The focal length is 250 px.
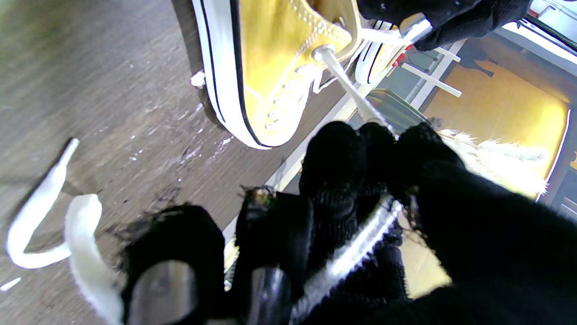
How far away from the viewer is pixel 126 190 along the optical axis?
0.182m

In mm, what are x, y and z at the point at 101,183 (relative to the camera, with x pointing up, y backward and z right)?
(-11, -156, -118)

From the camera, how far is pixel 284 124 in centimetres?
21.7

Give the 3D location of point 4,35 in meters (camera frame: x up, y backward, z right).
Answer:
(0.043, -0.078, -0.092)

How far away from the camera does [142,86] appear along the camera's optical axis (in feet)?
0.449

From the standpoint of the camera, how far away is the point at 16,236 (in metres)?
0.127

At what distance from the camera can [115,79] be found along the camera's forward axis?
0.120m

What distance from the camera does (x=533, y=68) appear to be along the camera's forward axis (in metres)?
0.665

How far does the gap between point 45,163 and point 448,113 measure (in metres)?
0.756

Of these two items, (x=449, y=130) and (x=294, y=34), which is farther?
(x=449, y=130)

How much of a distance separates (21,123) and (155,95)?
2.47 inches

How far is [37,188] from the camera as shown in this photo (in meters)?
0.122

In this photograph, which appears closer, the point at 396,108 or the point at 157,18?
the point at 157,18

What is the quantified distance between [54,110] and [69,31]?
35 millimetres

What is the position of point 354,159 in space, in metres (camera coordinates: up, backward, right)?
(0.002, -0.078, 0.022)

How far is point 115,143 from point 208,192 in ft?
0.599

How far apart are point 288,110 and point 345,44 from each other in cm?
8.0

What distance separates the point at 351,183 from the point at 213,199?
309mm

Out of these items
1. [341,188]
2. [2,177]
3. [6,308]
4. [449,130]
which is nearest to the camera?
[341,188]

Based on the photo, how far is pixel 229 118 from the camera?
181 mm

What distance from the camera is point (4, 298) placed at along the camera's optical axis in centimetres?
14.5

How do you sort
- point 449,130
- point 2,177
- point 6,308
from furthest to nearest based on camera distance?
point 449,130
point 6,308
point 2,177

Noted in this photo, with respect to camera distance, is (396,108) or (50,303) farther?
(396,108)
